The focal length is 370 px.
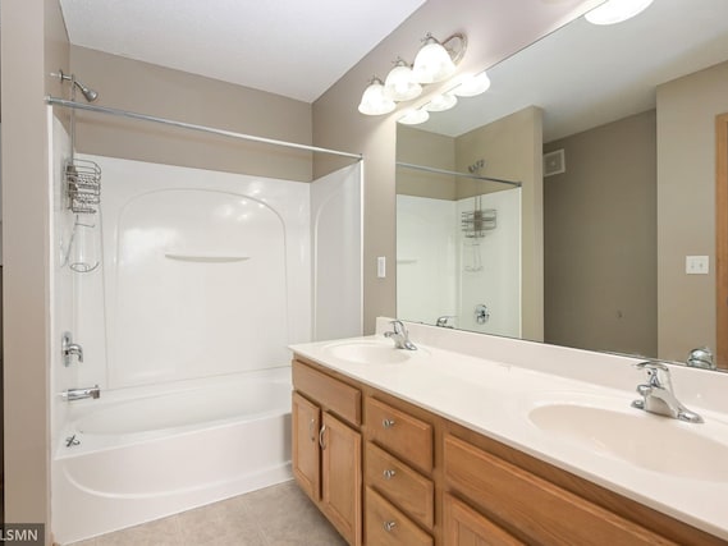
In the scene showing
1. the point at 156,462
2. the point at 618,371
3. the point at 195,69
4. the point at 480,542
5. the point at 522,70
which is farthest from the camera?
the point at 195,69

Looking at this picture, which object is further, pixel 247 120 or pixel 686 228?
pixel 247 120

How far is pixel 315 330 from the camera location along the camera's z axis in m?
2.97

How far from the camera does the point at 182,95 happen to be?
8.40 ft

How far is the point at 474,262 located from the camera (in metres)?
1.72

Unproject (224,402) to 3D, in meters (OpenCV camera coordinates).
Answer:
(-0.97, 0.90, 2.61)

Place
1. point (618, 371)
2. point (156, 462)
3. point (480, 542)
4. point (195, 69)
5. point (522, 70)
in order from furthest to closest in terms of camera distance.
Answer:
point (195, 69)
point (156, 462)
point (522, 70)
point (618, 371)
point (480, 542)

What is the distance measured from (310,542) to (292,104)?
2.85 m

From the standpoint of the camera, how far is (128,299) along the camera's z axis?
95.0 inches

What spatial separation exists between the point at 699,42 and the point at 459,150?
885mm

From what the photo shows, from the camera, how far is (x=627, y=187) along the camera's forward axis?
3.76 feet

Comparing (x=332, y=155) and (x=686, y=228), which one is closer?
(x=686, y=228)

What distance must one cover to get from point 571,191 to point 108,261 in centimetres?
255

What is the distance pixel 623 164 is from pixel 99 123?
2760 mm

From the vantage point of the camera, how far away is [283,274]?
292 centimetres

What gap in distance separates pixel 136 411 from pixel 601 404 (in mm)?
2488

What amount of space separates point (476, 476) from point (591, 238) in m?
0.87

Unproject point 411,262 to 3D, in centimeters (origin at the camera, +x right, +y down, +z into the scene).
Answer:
(26, -6, 204)

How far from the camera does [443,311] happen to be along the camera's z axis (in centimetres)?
185

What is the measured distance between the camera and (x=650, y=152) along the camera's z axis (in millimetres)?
1089

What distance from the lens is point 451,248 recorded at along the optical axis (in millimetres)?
1847

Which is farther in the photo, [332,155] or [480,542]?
[332,155]

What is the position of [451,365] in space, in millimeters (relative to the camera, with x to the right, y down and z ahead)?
(351, 370, 1497)
